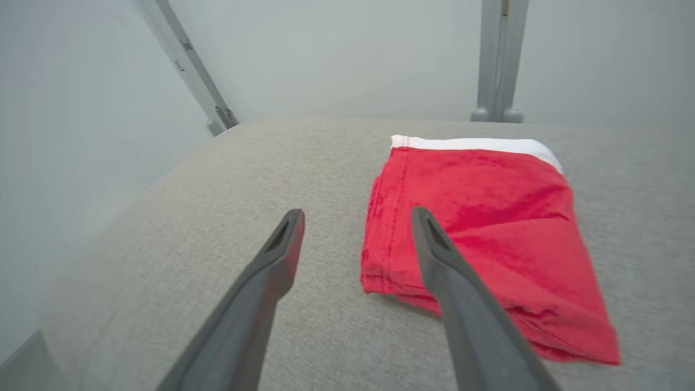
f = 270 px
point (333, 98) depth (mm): 820
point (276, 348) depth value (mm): 210
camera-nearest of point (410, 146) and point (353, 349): point (353, 349)
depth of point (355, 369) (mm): 185
